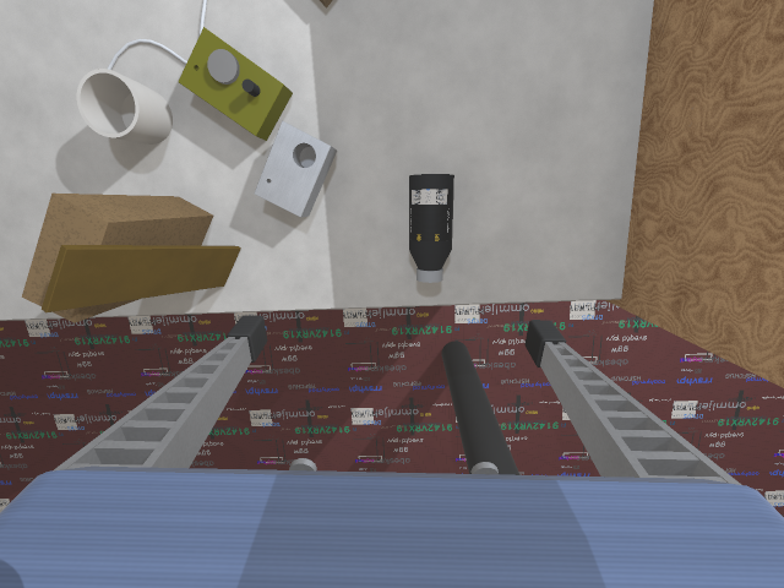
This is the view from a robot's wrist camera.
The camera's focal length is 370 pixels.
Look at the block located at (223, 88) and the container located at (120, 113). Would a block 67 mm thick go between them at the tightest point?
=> No
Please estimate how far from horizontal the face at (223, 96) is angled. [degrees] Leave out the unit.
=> 0
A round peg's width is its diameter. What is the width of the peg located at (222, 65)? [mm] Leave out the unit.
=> 29
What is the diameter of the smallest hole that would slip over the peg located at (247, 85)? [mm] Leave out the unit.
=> 12
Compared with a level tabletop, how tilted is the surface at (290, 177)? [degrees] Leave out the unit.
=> 0
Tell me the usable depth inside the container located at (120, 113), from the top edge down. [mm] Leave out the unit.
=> 52
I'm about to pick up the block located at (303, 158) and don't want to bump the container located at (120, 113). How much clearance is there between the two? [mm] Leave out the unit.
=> 121
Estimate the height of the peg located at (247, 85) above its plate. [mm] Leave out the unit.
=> 16
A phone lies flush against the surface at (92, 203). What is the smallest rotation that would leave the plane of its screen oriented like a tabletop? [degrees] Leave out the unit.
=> 90
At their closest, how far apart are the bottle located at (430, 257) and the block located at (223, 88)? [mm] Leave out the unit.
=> 155
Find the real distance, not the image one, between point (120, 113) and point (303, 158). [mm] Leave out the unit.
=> 208
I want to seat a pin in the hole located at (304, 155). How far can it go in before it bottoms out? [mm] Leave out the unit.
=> 26
